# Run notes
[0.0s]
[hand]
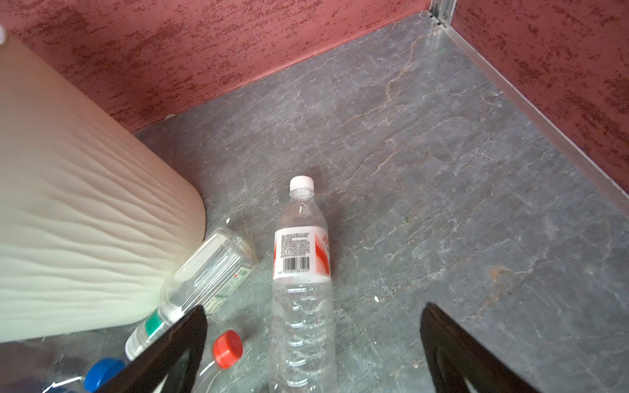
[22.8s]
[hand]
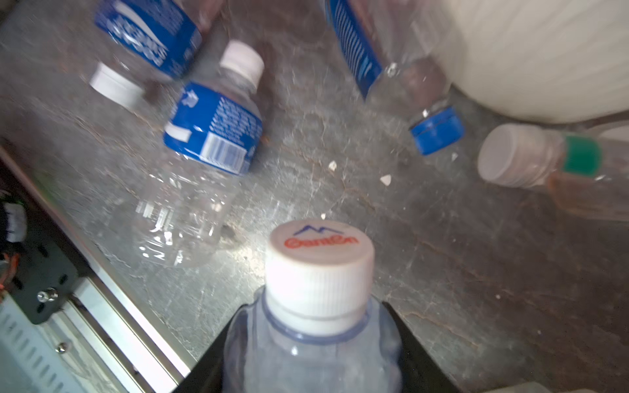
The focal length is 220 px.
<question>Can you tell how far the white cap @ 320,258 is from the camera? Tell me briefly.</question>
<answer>The range from the camera to the white cap @ 320,258 is 7 cm.</answer>
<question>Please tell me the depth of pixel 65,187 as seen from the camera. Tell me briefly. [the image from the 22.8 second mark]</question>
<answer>The camera sees pixel 65,187 at a depth of 23 cm.</answer>
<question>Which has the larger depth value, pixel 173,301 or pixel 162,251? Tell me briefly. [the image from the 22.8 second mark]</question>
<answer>Comparing pixel 162,251 and pixel 173,301, the more distant object is pixel 173,301.</answer>
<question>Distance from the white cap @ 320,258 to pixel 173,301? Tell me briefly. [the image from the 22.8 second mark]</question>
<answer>The Euclidean distance from pixel 173,301 to the white cap @ 320,258 measures 21 cm.</answer>
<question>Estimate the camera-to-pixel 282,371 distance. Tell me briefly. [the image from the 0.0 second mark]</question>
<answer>The camera sees pixel 282,371 at a depth of 20 cm.</answer>
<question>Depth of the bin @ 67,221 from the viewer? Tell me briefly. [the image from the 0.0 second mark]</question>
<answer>From where the picture was taken, the bin @ 67,221 is about 18 cm away.</answer>
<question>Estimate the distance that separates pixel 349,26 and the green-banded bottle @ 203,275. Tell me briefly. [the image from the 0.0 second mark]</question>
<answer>The direct distance between pixel 349,26 and the green-banded bottle @ 203,275 works out to 50 cm.</answer>
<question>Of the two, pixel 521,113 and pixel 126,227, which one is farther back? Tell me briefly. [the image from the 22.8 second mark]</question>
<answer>Of pixel 521,113 and pixel 126,227, the more distant from the viewpoint is pixel 126,227.</answer>
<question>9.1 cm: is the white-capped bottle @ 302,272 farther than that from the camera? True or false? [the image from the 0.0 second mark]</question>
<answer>True.</answer>
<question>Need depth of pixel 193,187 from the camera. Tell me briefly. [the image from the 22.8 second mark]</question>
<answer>The depth of pixel 193,187 is 15 cm.</answer>
